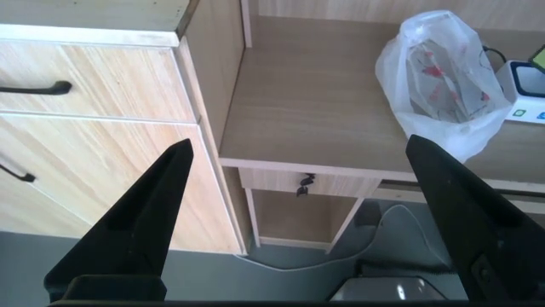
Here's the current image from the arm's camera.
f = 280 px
Which sits closer to the camera, the point at [385, 130] or the point at [275, 205], in this frame? the point at [385, 130]
Is it the point at [400, 190] or the point at [339, 278] that's closer to the camera? the point at [400, 190]
i need the depth for the point at [340, 100] 59.4 centimeters
Tell me the distance from the viewpoint to the point at [440, 103]. 57.7 centimeters
